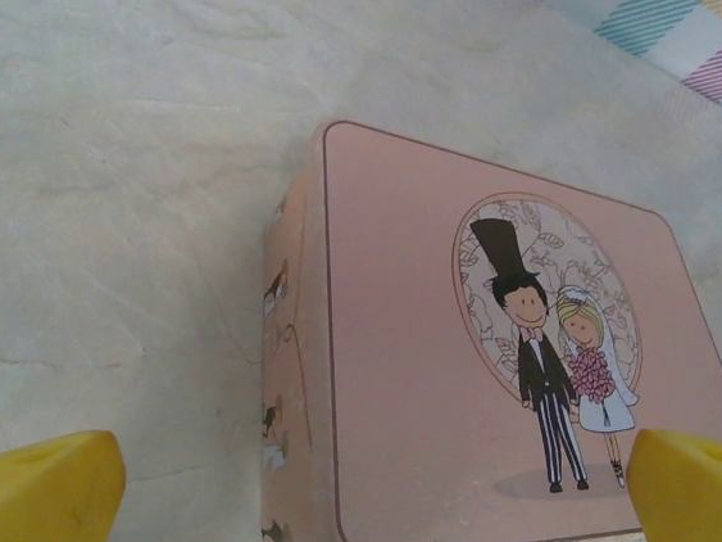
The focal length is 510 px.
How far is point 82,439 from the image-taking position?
0.085m

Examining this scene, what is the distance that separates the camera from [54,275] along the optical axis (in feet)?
0.738

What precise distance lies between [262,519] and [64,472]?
158 mm

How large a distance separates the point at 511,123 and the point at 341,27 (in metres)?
0.166

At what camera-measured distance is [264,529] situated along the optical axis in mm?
213

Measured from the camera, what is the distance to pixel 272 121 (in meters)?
0.318

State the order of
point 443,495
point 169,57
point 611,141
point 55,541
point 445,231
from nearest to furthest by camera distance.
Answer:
point 55,541 < point 443,495 < point 445,231 < point 169,57 < point 611,141

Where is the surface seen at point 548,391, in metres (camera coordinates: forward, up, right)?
(0.212, -0.051, 0.080)

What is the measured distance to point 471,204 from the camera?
238 mm

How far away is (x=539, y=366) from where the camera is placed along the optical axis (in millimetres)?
215

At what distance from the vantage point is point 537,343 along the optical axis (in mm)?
221

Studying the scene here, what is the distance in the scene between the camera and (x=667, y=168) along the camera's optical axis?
542 mm

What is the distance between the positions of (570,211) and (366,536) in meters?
0.199

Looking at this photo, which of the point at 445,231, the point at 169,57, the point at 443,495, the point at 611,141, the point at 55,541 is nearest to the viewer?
the point at 55,541

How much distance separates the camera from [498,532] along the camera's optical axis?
6.87 inches

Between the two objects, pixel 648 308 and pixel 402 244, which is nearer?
pixel 402 244

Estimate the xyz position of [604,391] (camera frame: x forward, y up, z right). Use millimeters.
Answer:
(227, -55, 112)

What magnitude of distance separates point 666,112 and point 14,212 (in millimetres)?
672

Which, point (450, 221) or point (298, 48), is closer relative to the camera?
point (450, 221)

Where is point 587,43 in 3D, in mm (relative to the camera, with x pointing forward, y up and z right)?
(586, 271, 270)

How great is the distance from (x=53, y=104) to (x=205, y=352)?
150 mm

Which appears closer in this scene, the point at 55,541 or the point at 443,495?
the point at 55,541

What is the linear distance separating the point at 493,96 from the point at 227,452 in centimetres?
36.7
